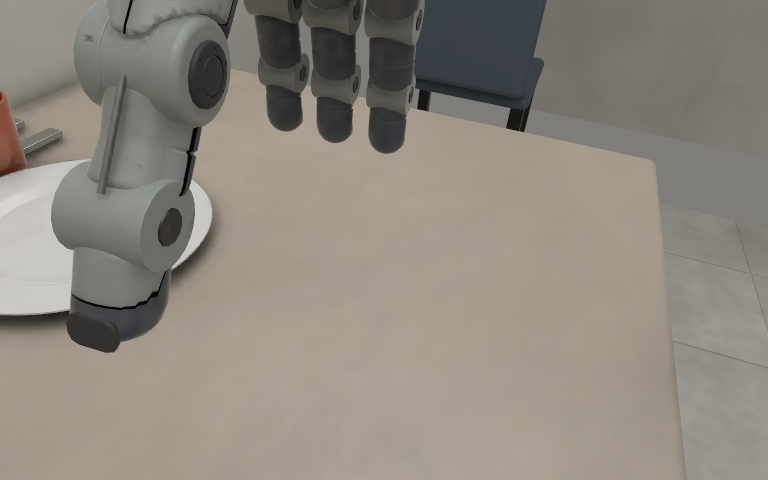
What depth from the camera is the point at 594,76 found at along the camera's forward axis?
2.665 m

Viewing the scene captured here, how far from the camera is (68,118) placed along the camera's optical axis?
2.468 feet

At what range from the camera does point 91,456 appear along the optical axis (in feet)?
1.203

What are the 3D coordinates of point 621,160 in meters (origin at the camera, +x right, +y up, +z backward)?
(0.334, 0.112, -0.784)

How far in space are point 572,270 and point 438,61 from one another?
1190 mm

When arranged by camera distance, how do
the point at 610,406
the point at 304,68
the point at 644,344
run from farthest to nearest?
the point at 644,344 → the point at 610,406 → the point at 304,68

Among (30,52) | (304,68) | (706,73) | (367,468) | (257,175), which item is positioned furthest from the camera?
(706,73)

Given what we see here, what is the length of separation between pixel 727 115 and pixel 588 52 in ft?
2.277

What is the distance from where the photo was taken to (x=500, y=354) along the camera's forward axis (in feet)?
1.538

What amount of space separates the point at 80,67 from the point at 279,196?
1.647 feet

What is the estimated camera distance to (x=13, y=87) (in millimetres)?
752

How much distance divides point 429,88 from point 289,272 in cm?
128.9

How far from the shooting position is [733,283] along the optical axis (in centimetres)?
180.2

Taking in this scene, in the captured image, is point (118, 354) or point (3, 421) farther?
point (118, 354)

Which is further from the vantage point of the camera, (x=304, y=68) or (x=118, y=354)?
(x=118, y=354)

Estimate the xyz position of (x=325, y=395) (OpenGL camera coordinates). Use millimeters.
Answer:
(-44, -117, -421)

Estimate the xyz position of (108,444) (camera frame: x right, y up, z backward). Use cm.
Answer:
(-18.5, -13.8, -37.5)

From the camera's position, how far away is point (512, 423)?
1.359 feet

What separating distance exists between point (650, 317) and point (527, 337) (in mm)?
129

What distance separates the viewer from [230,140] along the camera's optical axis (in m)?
0.739

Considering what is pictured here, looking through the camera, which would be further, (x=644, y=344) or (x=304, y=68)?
(x=644, y=344)

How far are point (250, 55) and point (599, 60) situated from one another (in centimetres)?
192.0

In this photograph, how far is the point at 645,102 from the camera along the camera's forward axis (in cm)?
265.1
